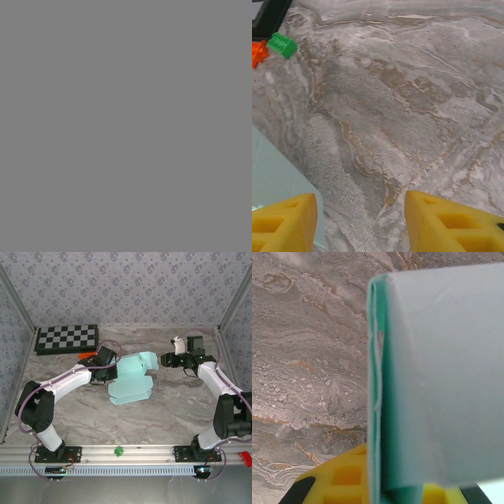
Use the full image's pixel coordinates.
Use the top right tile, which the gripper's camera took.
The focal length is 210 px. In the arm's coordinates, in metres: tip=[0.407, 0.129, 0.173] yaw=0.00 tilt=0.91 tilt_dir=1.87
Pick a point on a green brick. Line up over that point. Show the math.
Green brick: at (283, 44)
Where the gripper would land: (412, 208)
Error right in the image ≈ -0.187 m
Error up in the image ≈ 0.269 m
Image right, in the arm's axes = (cos(yaw), sin(yaw)) = (cos(0.00), sin(0.00)) = (1.000, 0.000)
Image up, in the arm's axes = (-sin(yaw), cos(yaw)) = (0.000, 1.000)
Move = error right * image right + error up * image up = -0.187 * (1.000, 0.000) + 0.269 * (0.000, 1.000) = (-0.187, 0.269) m
New position = tip + move = (0.407, 0.129) + (-0.187, 0.269) = (0.220, 0.398) m
Length of the move = sqrt((-0.187)^2 + 0.269^2) = 0.328 m
Lined up to begin with (within 0.02 m)? 0.328 >= 0.02, so no
